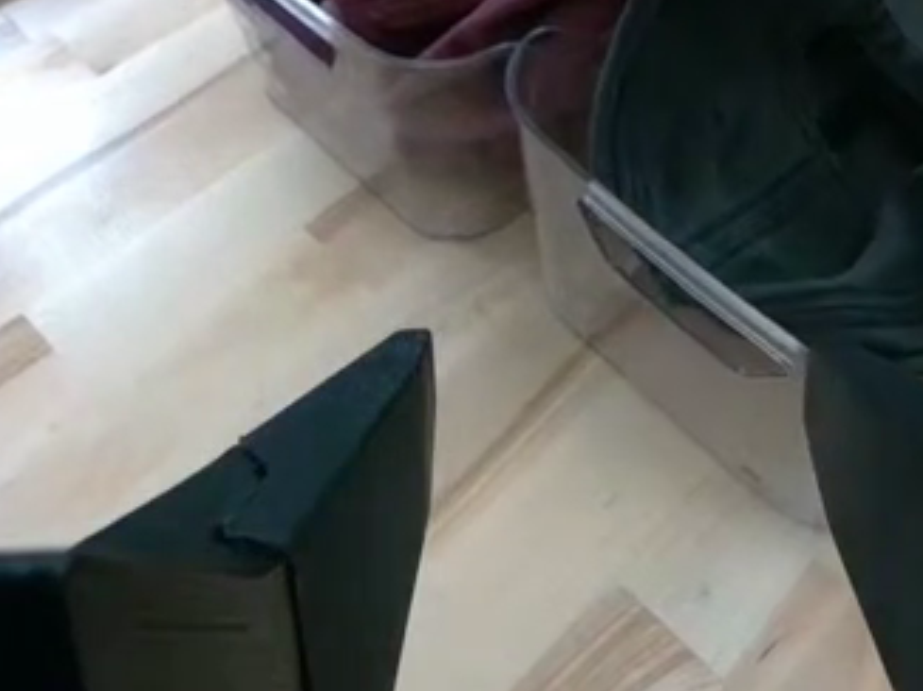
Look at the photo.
(1) What is the distance that the fingertips are from the cap at pixel x=853, y=148, in centimetres?
Solution: 23.6cm
